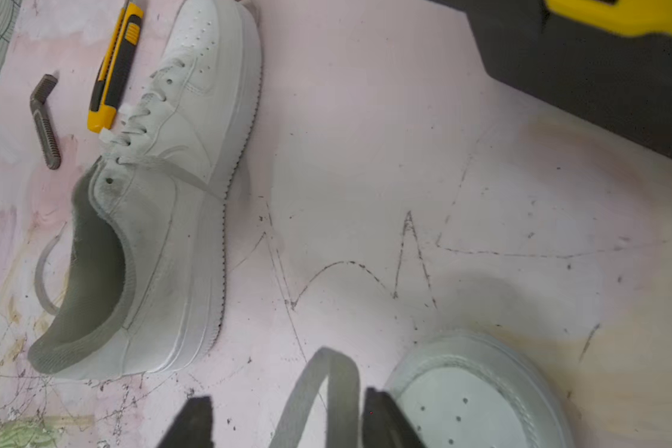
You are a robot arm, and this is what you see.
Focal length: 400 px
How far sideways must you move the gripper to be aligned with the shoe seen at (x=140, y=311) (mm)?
Left 90 mm.
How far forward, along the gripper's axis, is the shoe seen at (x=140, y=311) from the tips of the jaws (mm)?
~126 mm.
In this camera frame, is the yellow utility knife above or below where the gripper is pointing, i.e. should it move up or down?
Up.
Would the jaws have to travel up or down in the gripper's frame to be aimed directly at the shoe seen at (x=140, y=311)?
Down.
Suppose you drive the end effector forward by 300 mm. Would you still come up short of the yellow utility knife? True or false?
True.
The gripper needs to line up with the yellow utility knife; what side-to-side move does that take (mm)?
Left 169 mm.
